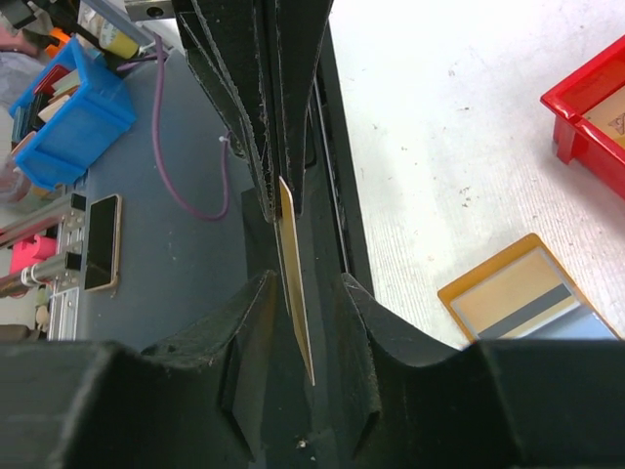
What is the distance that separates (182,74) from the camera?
0.70 meters

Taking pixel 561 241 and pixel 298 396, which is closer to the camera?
pixel 561 241

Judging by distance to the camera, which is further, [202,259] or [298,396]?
[202,259]

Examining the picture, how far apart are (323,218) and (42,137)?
54.0 cm

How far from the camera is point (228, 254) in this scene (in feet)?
1.77

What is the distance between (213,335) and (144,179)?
0.66m

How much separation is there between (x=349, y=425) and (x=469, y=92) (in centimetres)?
43.3

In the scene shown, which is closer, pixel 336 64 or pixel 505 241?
pixel 505 241

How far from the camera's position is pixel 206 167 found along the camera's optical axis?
0.60 m

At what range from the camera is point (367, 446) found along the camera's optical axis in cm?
7.0

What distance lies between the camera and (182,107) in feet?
2.21

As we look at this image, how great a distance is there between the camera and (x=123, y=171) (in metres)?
0.71

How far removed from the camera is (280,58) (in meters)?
0.11

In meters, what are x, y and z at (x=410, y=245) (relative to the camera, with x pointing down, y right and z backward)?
(0.014, 0.109, -0.420)

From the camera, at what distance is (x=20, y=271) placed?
2.468 feet

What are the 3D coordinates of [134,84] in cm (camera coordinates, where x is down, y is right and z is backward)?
(-30.0, -35.5, -76.9)

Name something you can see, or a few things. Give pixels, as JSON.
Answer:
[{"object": "golden card", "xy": [296, 293]}]

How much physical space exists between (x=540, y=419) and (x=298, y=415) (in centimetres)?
44.3
